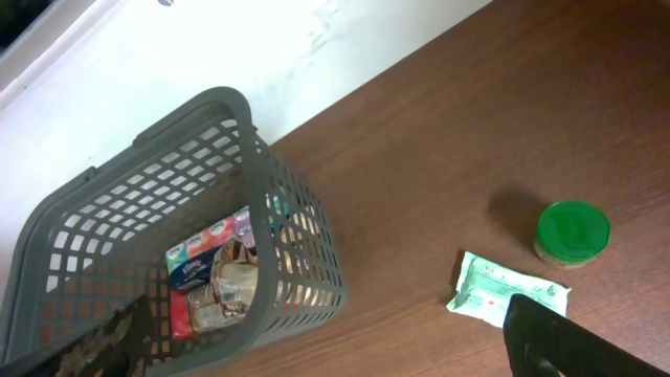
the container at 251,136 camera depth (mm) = 355
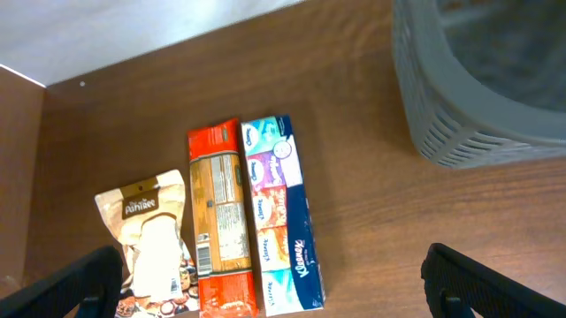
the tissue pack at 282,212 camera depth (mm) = 390
